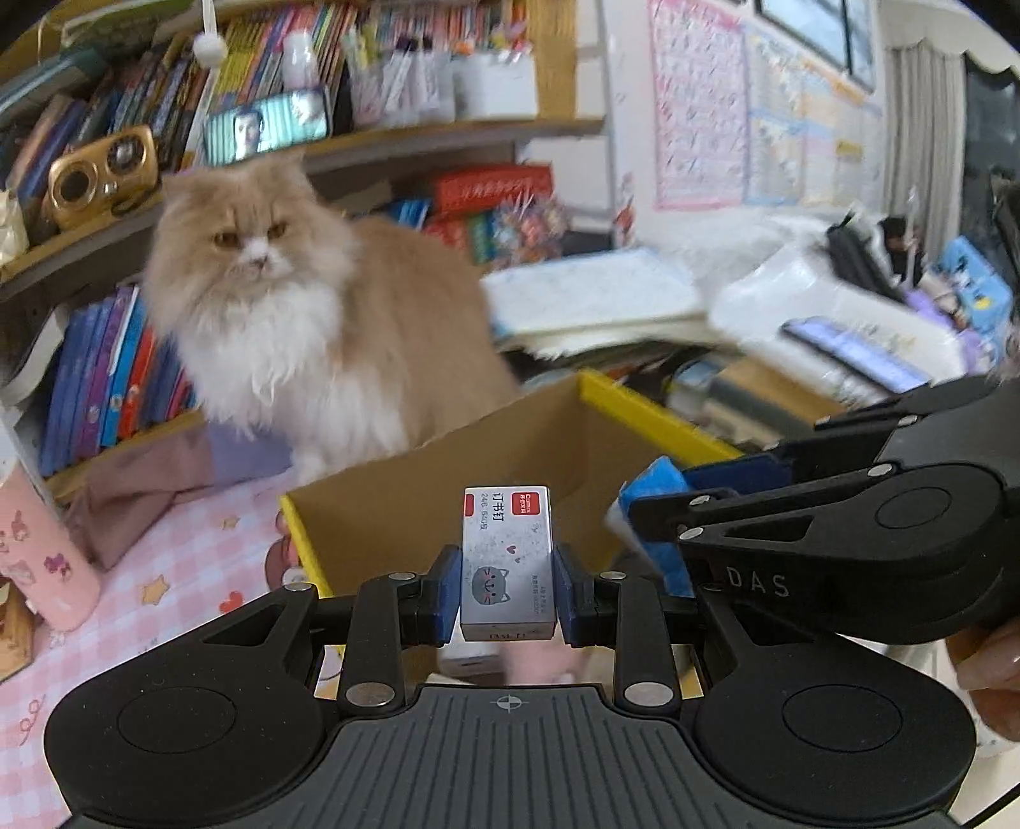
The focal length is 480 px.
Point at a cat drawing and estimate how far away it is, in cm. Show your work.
Location: (490, 585)
Edges: (489, 566), (491, 605)
Size in the image = √((491 − 489)² + (605 − 566)²) = 39 px
Physical size ≈ 1.2 cm
Distance from the camera = focal length × physical size ÷ size in the image = 480 × 1.2 ÷ 39 = 14.8 cm
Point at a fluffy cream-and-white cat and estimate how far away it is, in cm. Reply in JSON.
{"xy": [286, 300], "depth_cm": 33.1}
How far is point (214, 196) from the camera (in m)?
0.274
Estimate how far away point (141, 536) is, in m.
0.406
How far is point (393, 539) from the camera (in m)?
0.332
